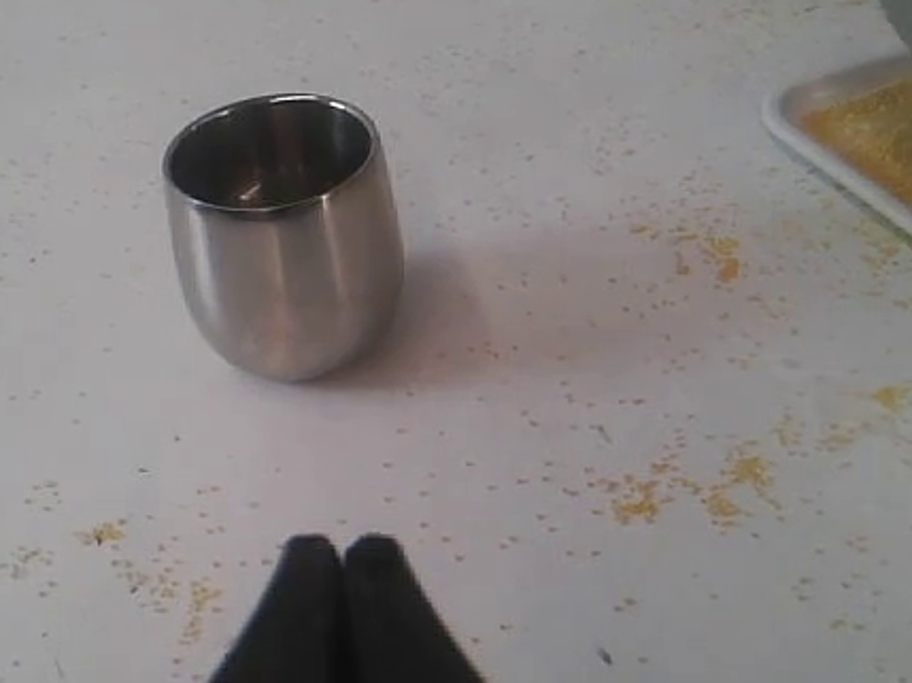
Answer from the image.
How wide is the steel cup, for grasping purposes? Reply in plain English.
Answer:
Looks like 7.2 cm.
